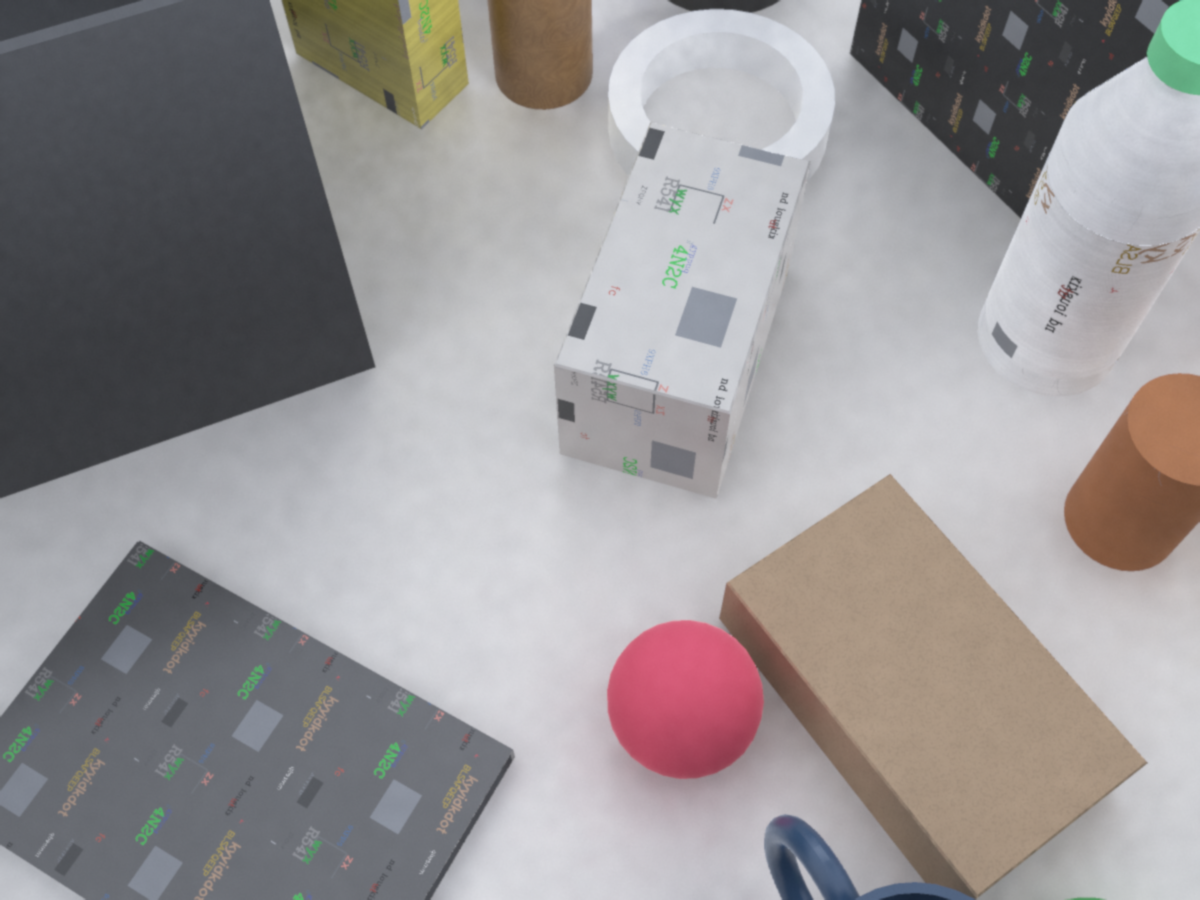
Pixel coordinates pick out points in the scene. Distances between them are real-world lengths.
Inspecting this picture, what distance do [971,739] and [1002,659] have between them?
3.3 centimetres

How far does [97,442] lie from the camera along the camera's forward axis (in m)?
0.56

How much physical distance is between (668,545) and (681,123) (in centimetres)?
22.2

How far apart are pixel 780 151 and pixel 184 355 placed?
27.7cm

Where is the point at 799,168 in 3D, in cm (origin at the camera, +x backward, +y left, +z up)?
(-55.2, -8.1, 11.4)

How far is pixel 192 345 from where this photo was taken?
0.53 m

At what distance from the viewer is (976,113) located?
61.6cm

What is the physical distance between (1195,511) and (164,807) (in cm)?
39.1

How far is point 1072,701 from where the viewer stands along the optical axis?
483mm

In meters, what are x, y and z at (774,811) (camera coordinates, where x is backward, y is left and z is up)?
(-0.504, -0.064, -0.134)

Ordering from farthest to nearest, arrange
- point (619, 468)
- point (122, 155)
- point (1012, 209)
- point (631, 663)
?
point (1012, 209) → point (619, 468) → point (631, 663) → point (122, 155)

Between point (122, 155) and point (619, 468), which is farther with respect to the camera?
point (619, 468)

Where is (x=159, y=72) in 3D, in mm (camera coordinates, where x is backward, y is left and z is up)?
(-414, 134, 115)

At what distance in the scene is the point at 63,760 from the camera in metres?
0.50

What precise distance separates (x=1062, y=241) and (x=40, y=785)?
426 mm

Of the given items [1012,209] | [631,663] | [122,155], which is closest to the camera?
[122,155]

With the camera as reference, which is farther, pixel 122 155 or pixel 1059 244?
pixel 1059 244

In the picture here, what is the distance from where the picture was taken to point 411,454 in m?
0.57

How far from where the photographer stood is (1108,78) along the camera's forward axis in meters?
0.54

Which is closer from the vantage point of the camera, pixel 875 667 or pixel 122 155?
pixel 122 155

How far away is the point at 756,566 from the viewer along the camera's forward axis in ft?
1.67

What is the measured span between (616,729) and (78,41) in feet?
0.93

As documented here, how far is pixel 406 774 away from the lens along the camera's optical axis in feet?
1.64
